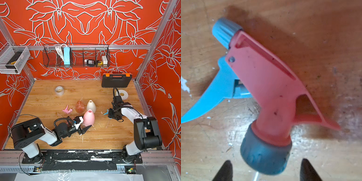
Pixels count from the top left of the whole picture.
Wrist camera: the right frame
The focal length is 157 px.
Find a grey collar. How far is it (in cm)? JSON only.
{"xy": [265, 153], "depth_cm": 8.4}
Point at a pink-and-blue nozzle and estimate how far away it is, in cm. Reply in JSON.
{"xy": [265, 83], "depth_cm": 8.8}
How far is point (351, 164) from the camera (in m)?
0.111
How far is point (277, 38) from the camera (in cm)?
10.0
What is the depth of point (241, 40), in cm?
9.0
